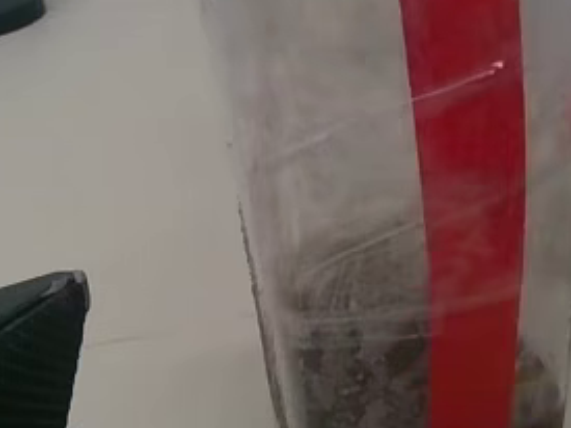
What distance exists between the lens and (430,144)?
3.59 inches

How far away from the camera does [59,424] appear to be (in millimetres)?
91

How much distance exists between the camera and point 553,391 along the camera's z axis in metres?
0.12

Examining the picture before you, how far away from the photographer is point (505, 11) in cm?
8.4

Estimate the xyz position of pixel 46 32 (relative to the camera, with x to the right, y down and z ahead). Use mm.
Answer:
(-129, -98, 446)

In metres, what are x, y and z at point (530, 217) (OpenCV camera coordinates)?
(0.029, 0.000, 0.098)

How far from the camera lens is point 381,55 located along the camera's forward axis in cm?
8.6

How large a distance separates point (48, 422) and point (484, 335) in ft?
0.18

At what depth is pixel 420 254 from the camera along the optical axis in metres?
0.10

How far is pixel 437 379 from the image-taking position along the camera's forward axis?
0.11m

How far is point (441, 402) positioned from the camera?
11.2cm

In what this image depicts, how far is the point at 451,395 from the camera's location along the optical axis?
0.365 feet

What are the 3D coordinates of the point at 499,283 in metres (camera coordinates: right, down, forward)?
(0.027, 0.009, 0.102)

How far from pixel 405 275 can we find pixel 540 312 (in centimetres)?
2.1
